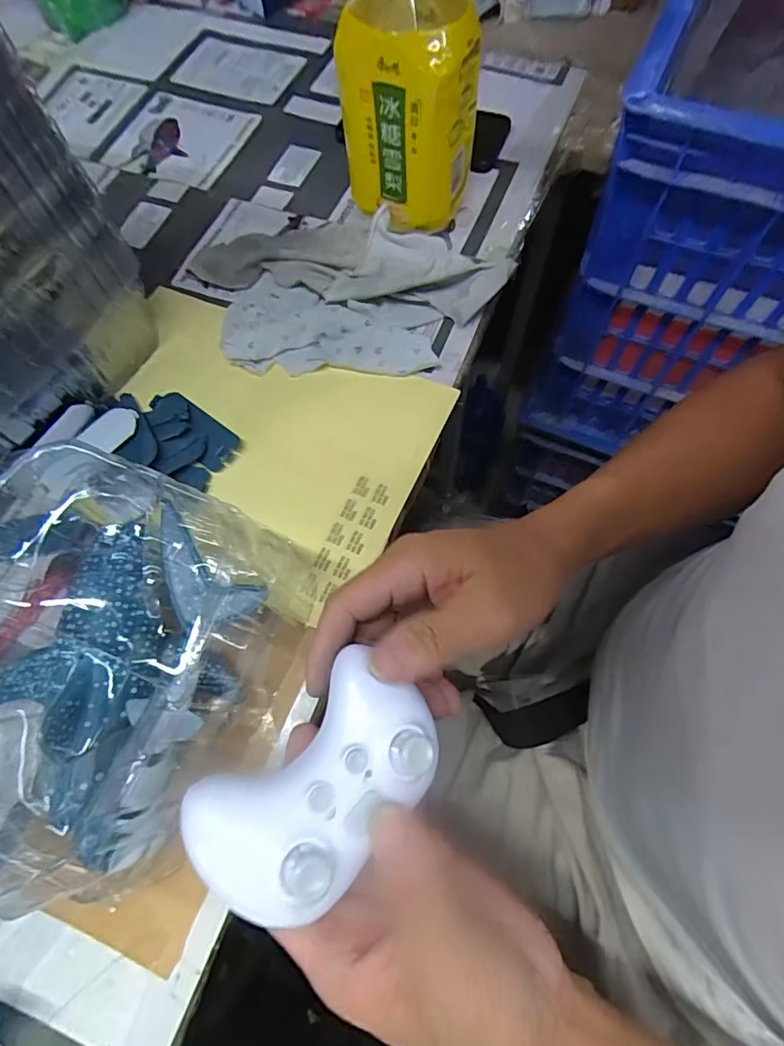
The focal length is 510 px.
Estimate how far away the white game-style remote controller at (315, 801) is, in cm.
21.2
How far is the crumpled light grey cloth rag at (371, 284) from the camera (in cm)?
43.1
